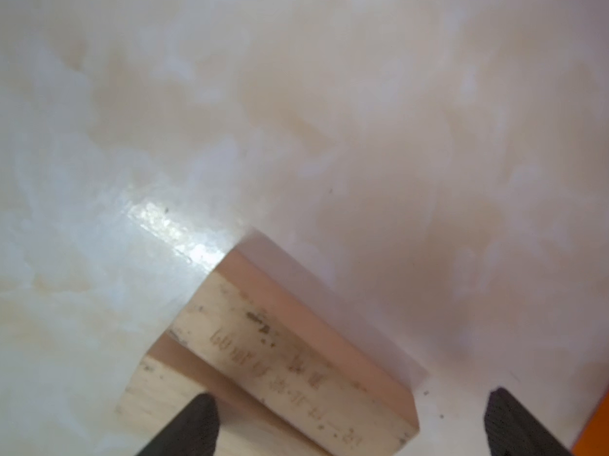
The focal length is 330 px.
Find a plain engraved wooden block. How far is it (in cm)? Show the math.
Pixel: (245, 324)
Edge pixels: (199, 287), (397, 451)
Apparent span = sqrt((397 - 199)**2 + (451 - 287)**2) = 257 px
True span ~ 7.4 cm
Distance from the camera = focal length * true span / apparent span = 330 * 7.4 / 257 = 9.5 cm
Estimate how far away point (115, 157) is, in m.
0.092
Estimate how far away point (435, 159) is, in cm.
9.0
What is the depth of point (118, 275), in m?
0.102
